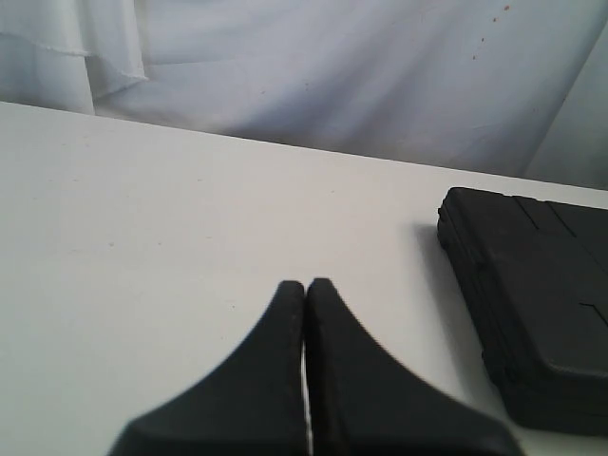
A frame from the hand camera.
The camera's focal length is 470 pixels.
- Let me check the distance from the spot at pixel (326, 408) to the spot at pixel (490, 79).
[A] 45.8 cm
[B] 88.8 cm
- B
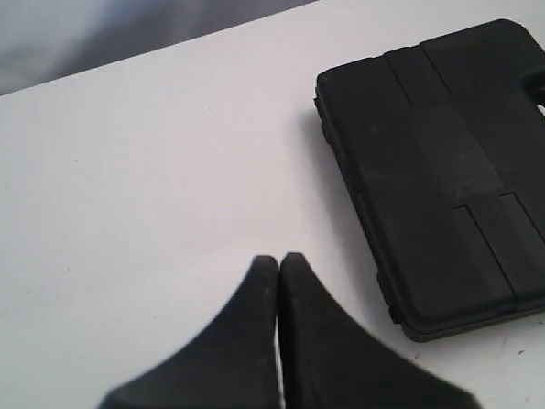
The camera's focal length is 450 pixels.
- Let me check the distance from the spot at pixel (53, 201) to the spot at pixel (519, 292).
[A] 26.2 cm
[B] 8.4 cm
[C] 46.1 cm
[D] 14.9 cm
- C
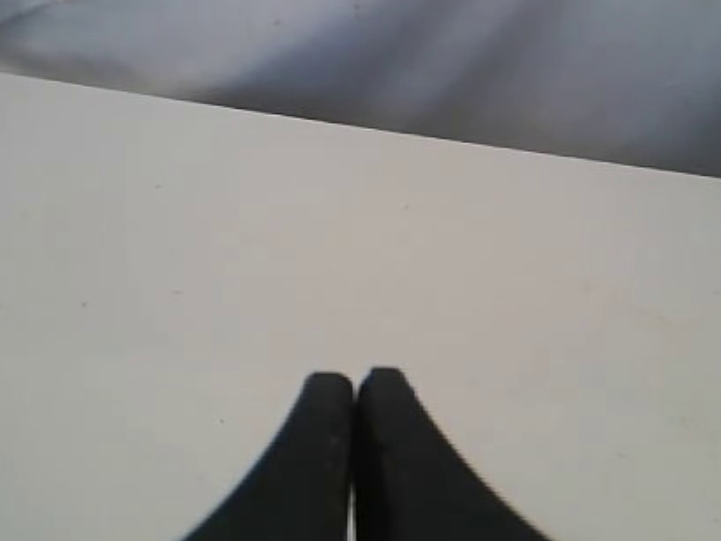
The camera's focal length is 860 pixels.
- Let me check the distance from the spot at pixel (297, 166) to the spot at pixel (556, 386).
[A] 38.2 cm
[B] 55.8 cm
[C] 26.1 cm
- C
